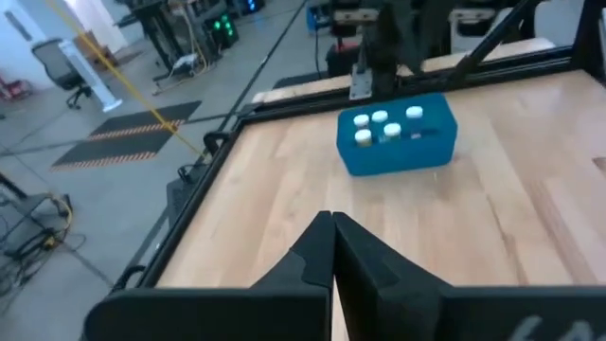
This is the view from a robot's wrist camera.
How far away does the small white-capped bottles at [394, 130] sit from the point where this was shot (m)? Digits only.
0.49
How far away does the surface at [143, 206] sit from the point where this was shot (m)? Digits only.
2.18
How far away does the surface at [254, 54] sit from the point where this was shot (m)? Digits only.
4.18
